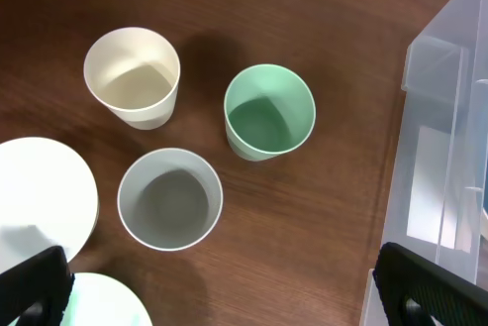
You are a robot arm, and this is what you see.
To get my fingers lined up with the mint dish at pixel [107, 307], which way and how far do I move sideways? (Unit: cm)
left 11

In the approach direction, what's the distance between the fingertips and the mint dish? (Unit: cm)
13

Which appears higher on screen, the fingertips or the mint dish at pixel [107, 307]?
the fingertips

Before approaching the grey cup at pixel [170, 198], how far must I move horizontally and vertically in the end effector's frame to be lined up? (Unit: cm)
left 6, down 11

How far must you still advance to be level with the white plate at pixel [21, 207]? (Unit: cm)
18

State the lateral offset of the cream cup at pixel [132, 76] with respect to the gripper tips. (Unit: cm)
left 10

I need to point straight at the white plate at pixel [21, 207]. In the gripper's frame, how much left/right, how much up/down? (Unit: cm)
left 20, down 11

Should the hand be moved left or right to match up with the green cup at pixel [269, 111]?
right

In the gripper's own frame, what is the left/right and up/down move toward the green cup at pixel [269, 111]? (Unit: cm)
right 5, down 4

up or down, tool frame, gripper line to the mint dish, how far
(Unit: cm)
down 19

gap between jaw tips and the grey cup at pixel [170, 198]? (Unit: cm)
23

